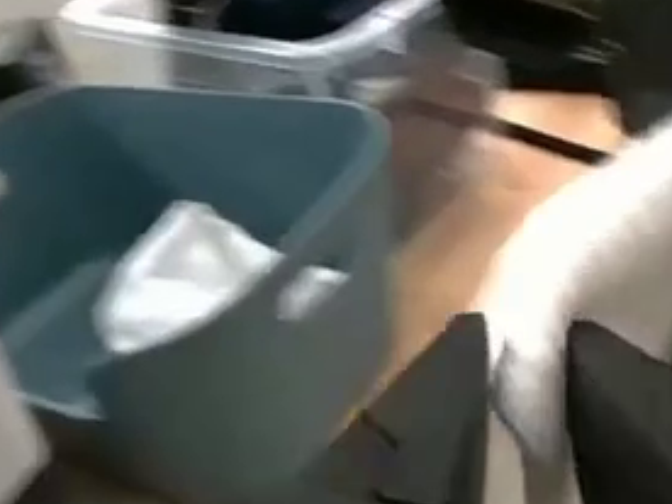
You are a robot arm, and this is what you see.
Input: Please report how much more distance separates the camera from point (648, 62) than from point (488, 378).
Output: 5.3 centimeters.
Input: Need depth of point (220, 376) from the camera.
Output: 33.0 centimeters.
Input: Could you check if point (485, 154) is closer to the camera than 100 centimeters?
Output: Yep.
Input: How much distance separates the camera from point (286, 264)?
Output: 33.8 centimeters.
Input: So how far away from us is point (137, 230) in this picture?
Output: 55.5 centimeters.
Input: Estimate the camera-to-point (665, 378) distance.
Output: 8.1 centimeters.
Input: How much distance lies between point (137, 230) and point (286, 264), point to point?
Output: 24.4 centimeters.
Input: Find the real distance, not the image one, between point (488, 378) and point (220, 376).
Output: 25.2 centimeters.
